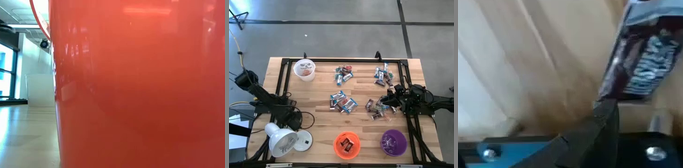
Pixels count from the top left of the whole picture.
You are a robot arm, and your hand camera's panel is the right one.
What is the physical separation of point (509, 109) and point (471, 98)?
1.16 inches

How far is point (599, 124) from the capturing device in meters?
0.081

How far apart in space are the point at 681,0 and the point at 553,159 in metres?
0.075

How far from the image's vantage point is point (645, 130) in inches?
6.68

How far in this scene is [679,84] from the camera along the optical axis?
0.142m

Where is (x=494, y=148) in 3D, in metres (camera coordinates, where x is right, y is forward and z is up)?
(-0.044, 0.195, -0.039)

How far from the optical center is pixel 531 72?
17.8 cm

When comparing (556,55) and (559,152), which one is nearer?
(559,152)

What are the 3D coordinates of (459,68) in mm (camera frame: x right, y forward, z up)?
(-68, 204, 11)

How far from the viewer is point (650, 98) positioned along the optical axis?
0.505 ft

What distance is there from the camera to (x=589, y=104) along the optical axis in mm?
176

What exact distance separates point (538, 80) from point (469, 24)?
0.159 feet

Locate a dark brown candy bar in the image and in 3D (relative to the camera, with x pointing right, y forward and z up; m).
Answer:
[651,47], at (0.034, 0.119, 0.015)

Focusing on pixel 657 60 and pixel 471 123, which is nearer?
pixel 657 60

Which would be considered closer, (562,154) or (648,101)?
(562,154)

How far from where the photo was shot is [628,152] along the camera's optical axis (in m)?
0.147

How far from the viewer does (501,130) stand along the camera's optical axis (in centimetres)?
21.8

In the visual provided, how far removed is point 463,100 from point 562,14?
11.5cm
